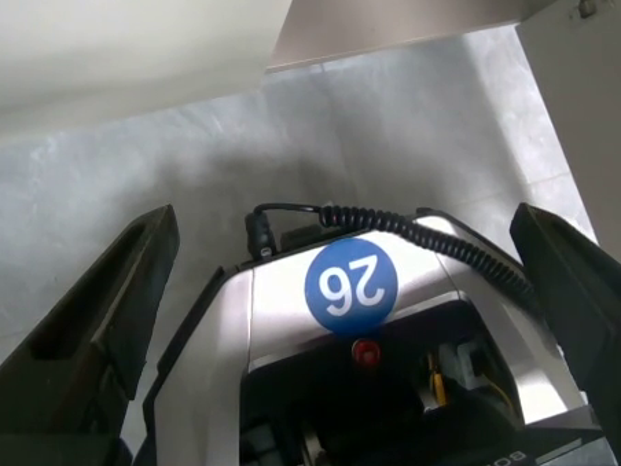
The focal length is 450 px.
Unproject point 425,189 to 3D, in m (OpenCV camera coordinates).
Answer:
(0.184, -0.070, 0.718)

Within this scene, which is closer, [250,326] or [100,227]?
[250,326]

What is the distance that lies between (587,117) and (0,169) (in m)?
0.759

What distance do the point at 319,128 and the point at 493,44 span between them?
33.2 cm

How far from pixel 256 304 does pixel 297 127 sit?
1.038ft

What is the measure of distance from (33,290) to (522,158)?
30.49 inches

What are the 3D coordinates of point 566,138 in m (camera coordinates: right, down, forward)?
(0.358, -0.132, 0.623)

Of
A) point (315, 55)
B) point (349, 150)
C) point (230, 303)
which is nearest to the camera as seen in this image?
point (230, 303)

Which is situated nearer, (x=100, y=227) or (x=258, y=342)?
(x=258, y=342)

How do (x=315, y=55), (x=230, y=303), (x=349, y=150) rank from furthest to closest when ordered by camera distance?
1. (x=349, y=150)
2. (x=315, y=55)
3. (x=230, y=303)

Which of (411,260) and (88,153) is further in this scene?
(88,153)

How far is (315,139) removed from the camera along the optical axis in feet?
2.197

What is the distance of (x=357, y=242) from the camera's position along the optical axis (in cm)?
45.7

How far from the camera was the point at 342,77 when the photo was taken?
67.4 centimetres

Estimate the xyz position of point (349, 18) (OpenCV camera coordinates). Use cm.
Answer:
(4.9, -26.5, 56.0)

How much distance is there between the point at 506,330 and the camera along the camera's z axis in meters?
0.503

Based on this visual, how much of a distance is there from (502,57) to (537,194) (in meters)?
0.238

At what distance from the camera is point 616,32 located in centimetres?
49.5

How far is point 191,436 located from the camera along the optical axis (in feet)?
1.444

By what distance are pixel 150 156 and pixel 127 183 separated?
0.049 metres

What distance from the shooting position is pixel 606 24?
0.501 meters

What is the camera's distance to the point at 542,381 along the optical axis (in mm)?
510

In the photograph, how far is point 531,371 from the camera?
19.96 inches
